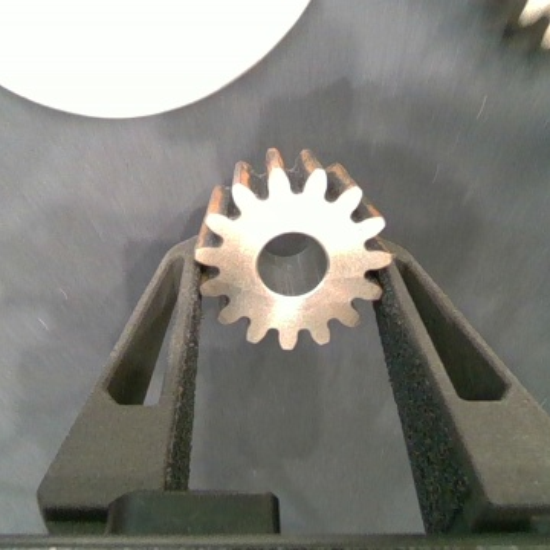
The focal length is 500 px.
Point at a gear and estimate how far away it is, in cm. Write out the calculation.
Position in the image: (312, 213)
Edges: (267, 332), (321, 168)
Span in the image = √((321 - 267)² + (332 - 168)²) = 173 px
Real span ≈ 3.7 cm
Depth = focal length · real span / span in the image = 500 · 3.7 / 173 = 10.7 cm
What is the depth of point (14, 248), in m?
0.175
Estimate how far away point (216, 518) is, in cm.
5.7
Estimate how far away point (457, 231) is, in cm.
16.0
